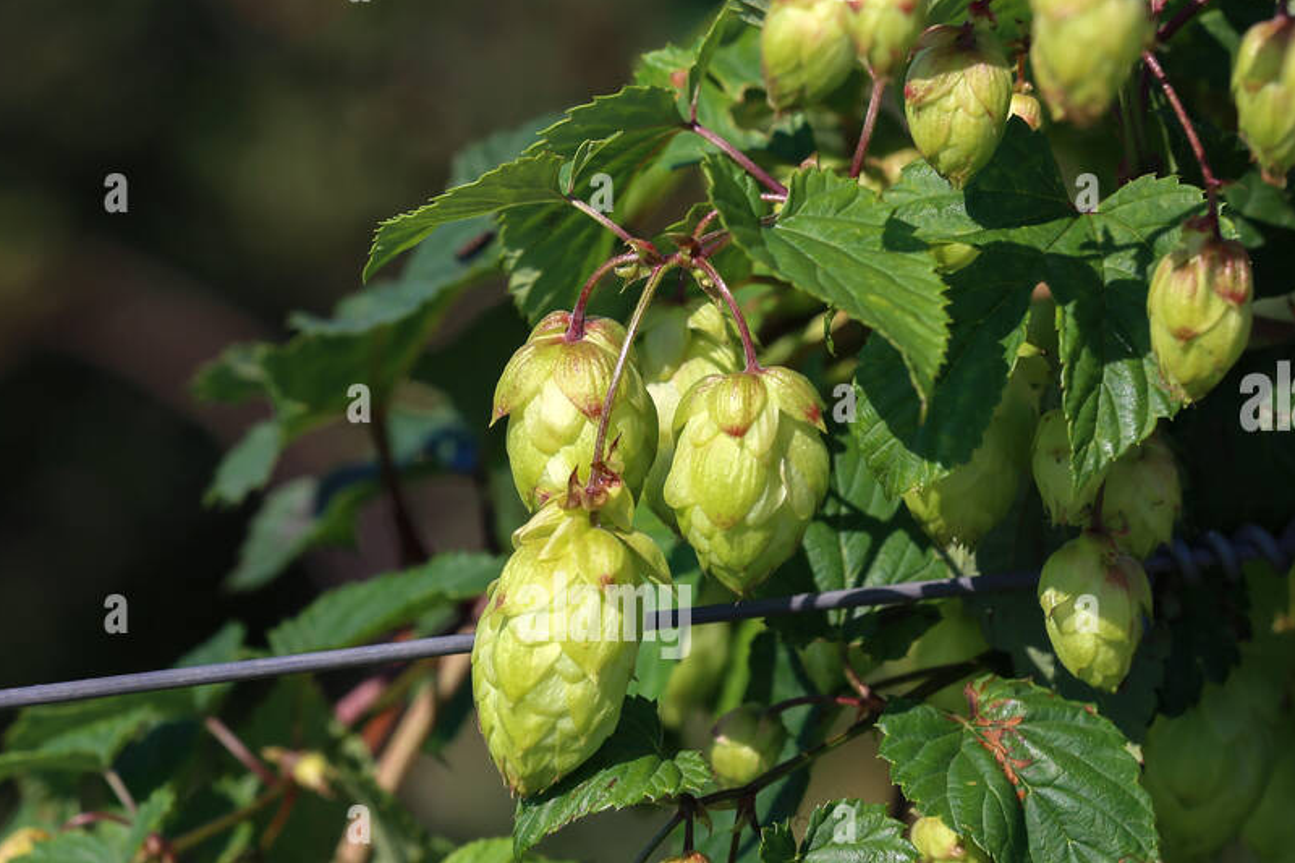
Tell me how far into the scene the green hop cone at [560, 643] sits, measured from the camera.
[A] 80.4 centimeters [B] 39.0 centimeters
[B]
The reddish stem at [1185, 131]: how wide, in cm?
0.2 centimeters
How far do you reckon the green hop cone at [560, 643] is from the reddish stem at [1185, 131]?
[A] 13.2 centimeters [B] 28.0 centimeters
[A]
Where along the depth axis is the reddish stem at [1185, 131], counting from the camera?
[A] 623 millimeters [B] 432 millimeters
[B]
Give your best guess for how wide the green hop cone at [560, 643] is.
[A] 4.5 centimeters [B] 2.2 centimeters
[B]
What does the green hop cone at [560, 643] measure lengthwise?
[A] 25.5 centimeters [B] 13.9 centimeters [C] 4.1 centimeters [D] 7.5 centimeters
[C]
